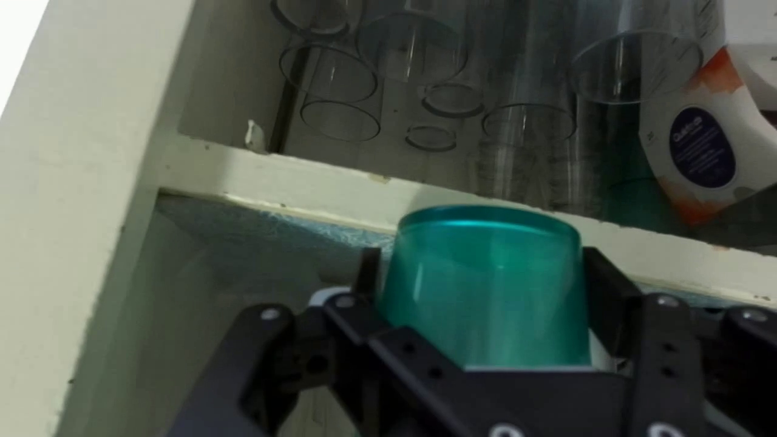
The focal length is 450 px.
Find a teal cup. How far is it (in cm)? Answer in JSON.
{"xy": [485, 291], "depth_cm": 13.0}
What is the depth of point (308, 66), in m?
0.403
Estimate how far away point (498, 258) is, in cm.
13.2
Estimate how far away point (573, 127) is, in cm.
41.6
